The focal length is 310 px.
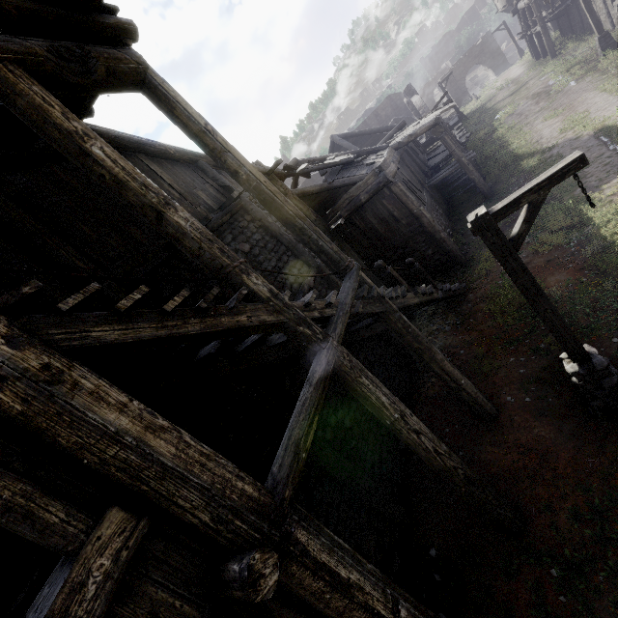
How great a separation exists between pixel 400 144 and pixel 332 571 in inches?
695

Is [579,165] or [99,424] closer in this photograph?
[99,424]

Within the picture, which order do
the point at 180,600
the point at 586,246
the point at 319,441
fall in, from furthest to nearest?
the point at 586,246, the point at 319,441, the point at 180,600

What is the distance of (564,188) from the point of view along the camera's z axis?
38.2 feet

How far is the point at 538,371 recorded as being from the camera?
7582 mm

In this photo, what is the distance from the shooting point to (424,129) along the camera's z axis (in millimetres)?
15453

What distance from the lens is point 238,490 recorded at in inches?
102

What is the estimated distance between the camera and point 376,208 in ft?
43.8

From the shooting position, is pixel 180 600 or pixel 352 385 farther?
pixel 352 385

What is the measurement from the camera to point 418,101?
95.1 feet

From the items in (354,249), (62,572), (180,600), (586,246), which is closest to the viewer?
(62,572)

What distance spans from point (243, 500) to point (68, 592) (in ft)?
3.78

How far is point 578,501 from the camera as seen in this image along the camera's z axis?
531 cm

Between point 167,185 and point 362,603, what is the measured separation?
7.94 meters

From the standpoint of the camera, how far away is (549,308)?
5.26m

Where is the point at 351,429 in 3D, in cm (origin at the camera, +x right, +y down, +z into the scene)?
(98, 279, 718)

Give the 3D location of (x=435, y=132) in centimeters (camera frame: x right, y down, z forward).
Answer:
(634, -887, 1555)

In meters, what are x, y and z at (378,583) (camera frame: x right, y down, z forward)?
(0.66, 2.64, 2.97)

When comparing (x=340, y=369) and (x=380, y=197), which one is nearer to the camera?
(x=340, y=369)

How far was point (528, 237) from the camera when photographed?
1157cm

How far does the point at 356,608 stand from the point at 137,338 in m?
3.09

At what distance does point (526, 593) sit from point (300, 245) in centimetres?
866

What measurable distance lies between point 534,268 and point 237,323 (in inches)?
423
